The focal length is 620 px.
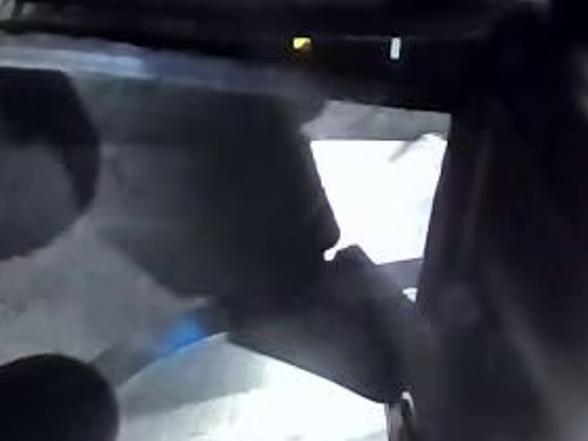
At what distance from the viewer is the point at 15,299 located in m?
0.123

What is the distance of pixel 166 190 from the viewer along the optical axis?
111mm

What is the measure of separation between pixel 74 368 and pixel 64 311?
0.125 ft

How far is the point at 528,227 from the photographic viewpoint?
0.056m

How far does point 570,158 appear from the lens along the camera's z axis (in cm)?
5.1

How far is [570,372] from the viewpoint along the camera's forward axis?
0.186 feet

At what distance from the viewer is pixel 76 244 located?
0.118 m

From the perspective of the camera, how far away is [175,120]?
10.3 cm

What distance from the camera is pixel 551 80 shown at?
5.2 centimetres

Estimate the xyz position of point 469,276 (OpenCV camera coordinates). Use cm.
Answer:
(1.8, 0.6, 6.5)

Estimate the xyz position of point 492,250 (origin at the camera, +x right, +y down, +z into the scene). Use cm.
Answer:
(1.9, 0.3, 6.1)

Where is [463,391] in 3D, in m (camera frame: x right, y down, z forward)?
(0.018, 0.018, 0.069)

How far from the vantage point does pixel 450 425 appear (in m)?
0.072
